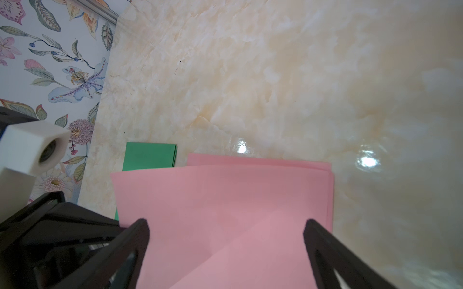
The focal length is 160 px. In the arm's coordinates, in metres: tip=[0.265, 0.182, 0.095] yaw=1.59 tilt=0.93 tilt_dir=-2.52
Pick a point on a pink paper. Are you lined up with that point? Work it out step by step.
Pink paper: pixel (262, 196)
Going straight down, the gripper lands at: (276, 213)
Error right in the image ≈ -0.013 m
Error up in the image ≈ 0.014 m
Image right, in the arm's axes = (cos(yaw), sin(yaw)) = (cos(1.59), sin(1.59)) = (-0.019, 1.000)
Image up, in the arm's axes = (-sin(yaw), cos(yaw)) = (-1.000, -0.019)
Move = error right × image right + error up × image up = -0.013 × (-0.019, 1.000) + 0.014 × (-1.000, -0.019) = (-0.014, -0.013) m
Target = tip + move = (0.265, 0.182) + (-0.014, -0.013) = (0.251, 0.169) m
Distance to move = √((-0.014)² + (-0.013)²) = 0.019 m
Lined up (within 0.02 m)? 0.019 < 0.02, so yes
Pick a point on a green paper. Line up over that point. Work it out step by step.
Green paper: pixel (145, 154)
Going straight down, the gripper lands at: (276, 213)
Error right in the image ≈ -0.268 m
Error up in the image ≈ 0.078 m
Image right, in the arm's axes = (cos(yaw), sin(yaw)) = (cos(1.59), sin(1.59)) = (-0.019, 1.000)
Image up, in the arm's axes = (-sin(yaw), cos(yaw)) = (-1.000, -0.019)
Move = error right × image right + error up × image up = -0.268 × (-0.019, 1.000) + 0.078 × (-1.000, -0.019) = (-0.073, -0.269) m
Target = tip + move = (0.265, 0.182) + (-0.073, -0.269) = (0.192, -0.087) m
Distance to move = √((-0.073)² + (-0.269)²) = 0.279 m
Lined up before moving (within 0.02 m)? 0.279 ≥ 0.02, so no
